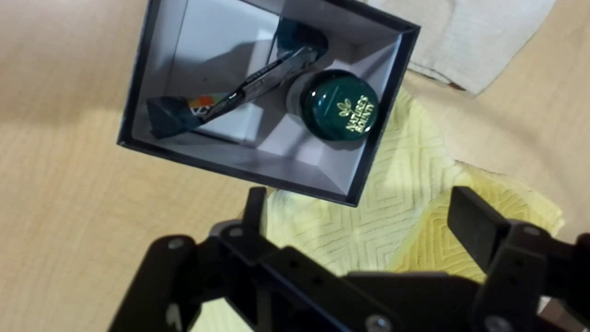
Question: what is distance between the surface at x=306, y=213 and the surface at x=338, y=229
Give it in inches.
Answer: It's about 1.5 inches.

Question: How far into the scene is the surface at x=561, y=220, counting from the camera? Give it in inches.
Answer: The surface at x=561, y=220 sits about 15.4 inches away.

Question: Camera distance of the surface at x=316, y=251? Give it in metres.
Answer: Estimated at 0.342 metres.

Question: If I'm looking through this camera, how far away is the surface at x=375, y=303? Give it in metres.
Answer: The depth is 0.075 metres.

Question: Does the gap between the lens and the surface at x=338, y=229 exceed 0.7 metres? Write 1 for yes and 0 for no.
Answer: 0

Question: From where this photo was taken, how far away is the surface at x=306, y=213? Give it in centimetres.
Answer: Roughly 32.9 centimetres.

